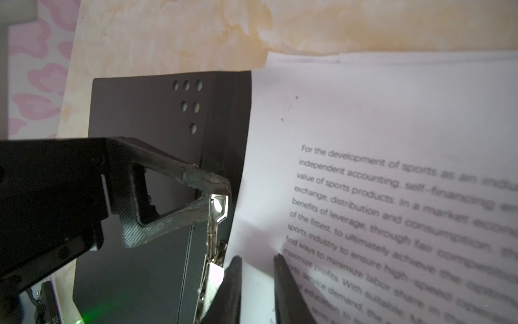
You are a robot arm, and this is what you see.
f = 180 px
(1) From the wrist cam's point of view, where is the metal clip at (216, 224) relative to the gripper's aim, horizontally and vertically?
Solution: Left: 2.4 centimetres; up: 0.6 centimetres.
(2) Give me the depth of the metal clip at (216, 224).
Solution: 11.1 centimetres.
